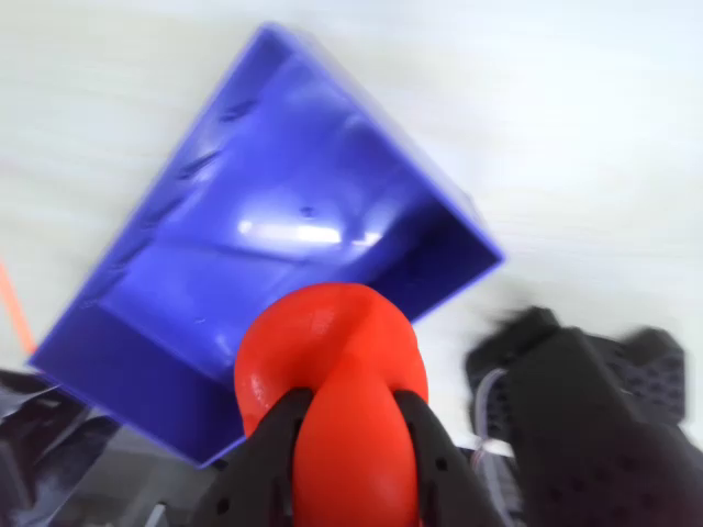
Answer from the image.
In this image, the depth of pixel (430,201) is roughly 201 mm.
